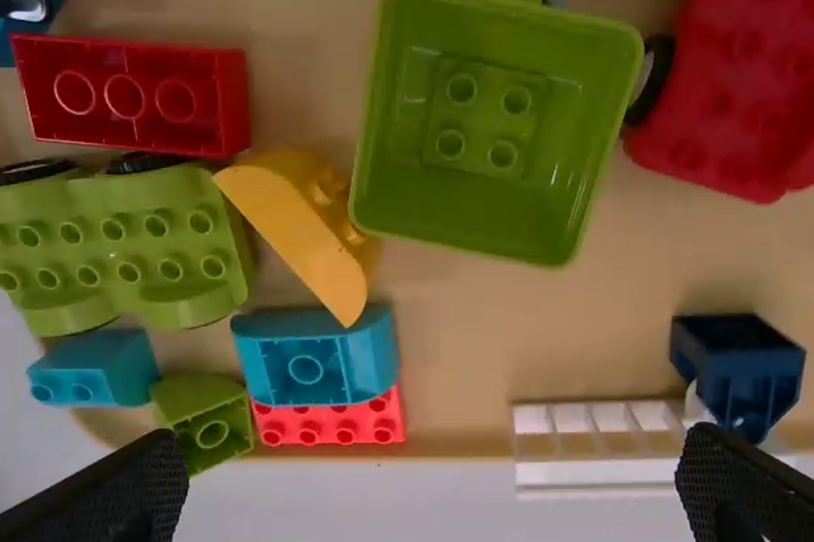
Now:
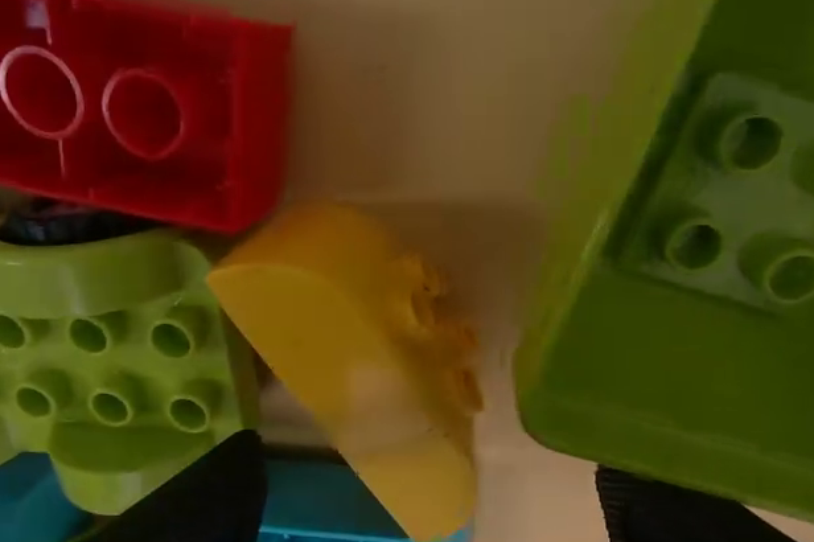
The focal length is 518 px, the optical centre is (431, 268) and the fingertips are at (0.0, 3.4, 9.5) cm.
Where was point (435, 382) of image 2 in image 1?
[339, 228]
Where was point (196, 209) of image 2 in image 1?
[205, 147]
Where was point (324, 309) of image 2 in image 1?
[275, 186]
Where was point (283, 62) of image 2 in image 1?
[242, 68]
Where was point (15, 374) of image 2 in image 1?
[117, 258]
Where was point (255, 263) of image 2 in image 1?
[238, 166]
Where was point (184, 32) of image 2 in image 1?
[189, 59]
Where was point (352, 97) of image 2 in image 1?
[283, 83]
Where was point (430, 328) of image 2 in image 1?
[333, 201]
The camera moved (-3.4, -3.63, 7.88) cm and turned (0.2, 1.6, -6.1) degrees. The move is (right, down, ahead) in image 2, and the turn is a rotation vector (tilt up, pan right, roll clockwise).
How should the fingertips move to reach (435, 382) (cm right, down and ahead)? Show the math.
Same point in image 1: (339, 228)
Lens distortion: small
Corrected for the turn = (339, 228) rotated by (-0.2, -1.6, 6.1) degrees = (329, 219)
Parallax in y = 219 − 382 = -163 px
Pixels from centre = 219 − 268 = -49 px
Depth = (focal length × move down − pixels from centre × move ahead) ÷ parallax = (518 × (-3.63) − (-49) × 7.88) ÷ (-163) = (-1880.34 − (-386.12)) ÷ (-163) = -1494.22 ÷ (-163) = 9.2 cm
Right of the camera = (x − centre x) × depth ÷ focal length = (435 − 431) × 9.2 ÷ 518 = 0.1 cm
Down from the camera = (y − centre y) × depth ÷ focal length = (382 − 268) × 9.2 ÷ 518 = 2.0 cm
Offset = (right, down, depth) − fingertips = (0.1, 2.0, 9.2) − (0.0, 3.4, 9.5) = (0.1, -1.4, -0.3) cm
If I closed now, would that point be between the fingertips? maybe
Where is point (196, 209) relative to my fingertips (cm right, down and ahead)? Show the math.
Same point in image 1: (205, 147)
Lens distortion: small
Corrected for the turn = (205, 147) rotated by (-0.2, -1.6, 6.1) degrees = (202, 123)
Parallax in y = 123 − 209 = -86 px
Pixels from centre = 123 − 268 = -145 px
Depth = (focal length × move down − pixels from centre × move ahead) ÷ parallax = (518 × (-3.63) − (-145) × 7.88) ÷ (-86) = (-1880.34 − (-1142.6)) ÷ (-86) = -737.74 ÷ (-86) = 8.6 cm
Right of the camera = (x − centre x) × depth ÷ focal length = (196 − 431) × 8.6 ÷ 518 = -3.9 cm
Down from the camera = (y − centre y) × depth ÷ focal length = (209 − 268) × 8.6 ÷ 518 = -1.0 cm
Offset = (right, down, depth) − fingertips = (-3.9, -1.0, 8.6) − (0.0, 3.4, 9.5) = (-3.9, -4.4, -0.9) cm
If I closed now, would that point be between the fingertips? no
